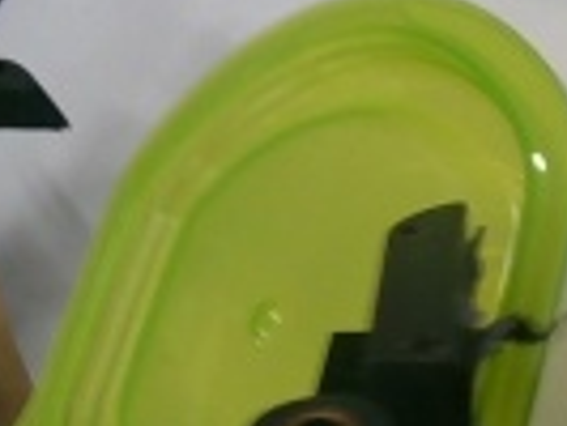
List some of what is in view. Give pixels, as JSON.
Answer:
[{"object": "green-lidded container", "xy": [292, 296]}]

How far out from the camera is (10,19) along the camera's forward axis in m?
0.457

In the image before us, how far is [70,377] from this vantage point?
0.159 m

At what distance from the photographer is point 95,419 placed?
0.497 feet

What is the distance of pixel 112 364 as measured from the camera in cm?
15.5

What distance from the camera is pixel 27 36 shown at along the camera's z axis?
43.2 centimetres

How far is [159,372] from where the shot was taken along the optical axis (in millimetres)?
147

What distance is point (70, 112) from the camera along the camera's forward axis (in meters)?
0.366
